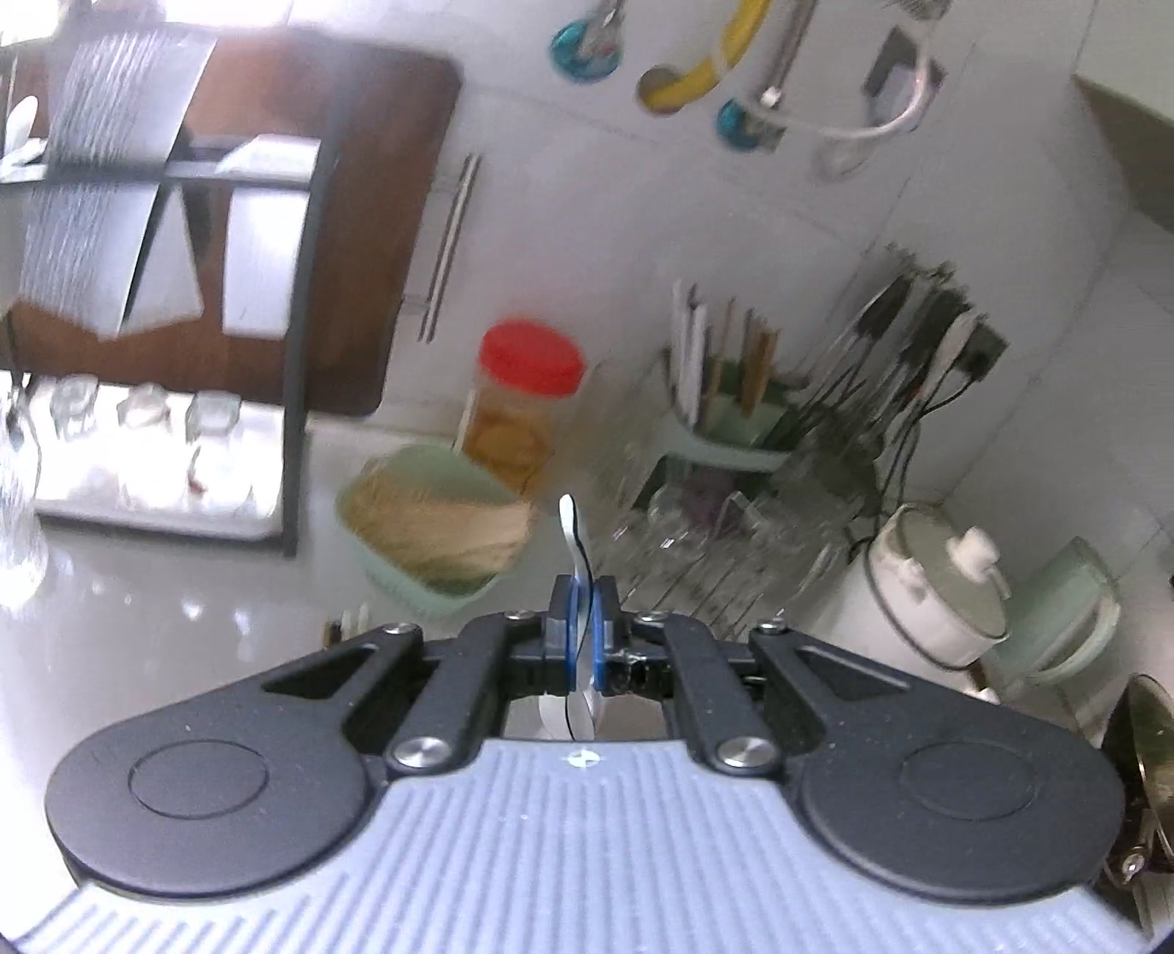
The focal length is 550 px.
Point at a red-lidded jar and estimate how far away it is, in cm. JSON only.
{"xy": [532, 369], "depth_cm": 44.2}
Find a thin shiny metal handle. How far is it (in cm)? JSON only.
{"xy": [470, 166], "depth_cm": 37.2}
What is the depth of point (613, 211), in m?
0.453
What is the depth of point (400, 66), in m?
0.308
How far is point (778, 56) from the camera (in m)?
0.361
